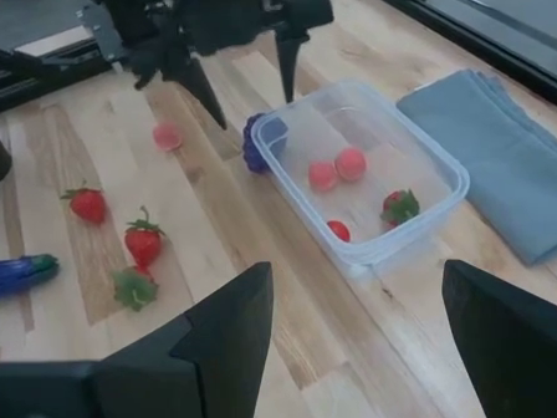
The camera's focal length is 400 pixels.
Query: Estimate how far the spot at pixel column 546, row 107 lies from the strawberry at column 397, row 207 in the physical scene.
Result: 0.245 m
Query: Estimate how far the spot at pixel column 527, row 330 lies from the spot at pixel column 92, row 181 in the physical scene.
Result: 0.498 m
Query: Estimate how far the spot at pixel column 221, row 367 lies from the spot at pixel column 490, row 324 in the physical scene.
Result: 0.053 m
Query: Estimate how far the spot at pixel column 169, row 77 lies from the spot at pixel column 548, row 21 in the physical scene.
Result: 2.555 m
